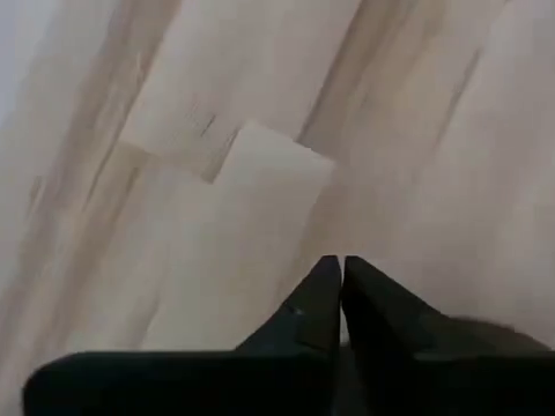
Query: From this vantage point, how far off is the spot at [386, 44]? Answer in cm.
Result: 15.4 centimetres
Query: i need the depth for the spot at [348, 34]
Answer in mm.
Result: 153 millimetres
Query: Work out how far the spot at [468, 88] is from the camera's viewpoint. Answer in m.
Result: 0.154 metres
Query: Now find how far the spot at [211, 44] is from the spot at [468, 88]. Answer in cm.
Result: 11.0 centimetres
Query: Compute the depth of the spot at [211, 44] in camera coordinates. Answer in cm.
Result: 15.2 centimetres
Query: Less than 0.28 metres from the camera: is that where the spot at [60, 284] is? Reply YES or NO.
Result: YES
